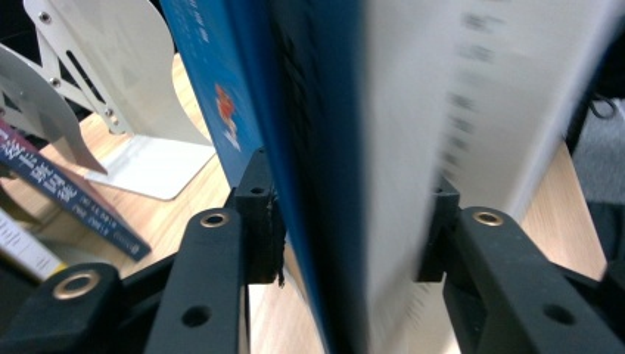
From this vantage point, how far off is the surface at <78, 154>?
12.4 inches, roughly.
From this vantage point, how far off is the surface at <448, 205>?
3.1 inches, roughly.
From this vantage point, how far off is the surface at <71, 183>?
8.1 inches, roughly.
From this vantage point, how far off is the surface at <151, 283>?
2.7 inches, roughly.
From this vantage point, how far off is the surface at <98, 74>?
13.8 inches, roughly.
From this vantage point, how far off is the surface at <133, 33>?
11.5 inches, roughly.
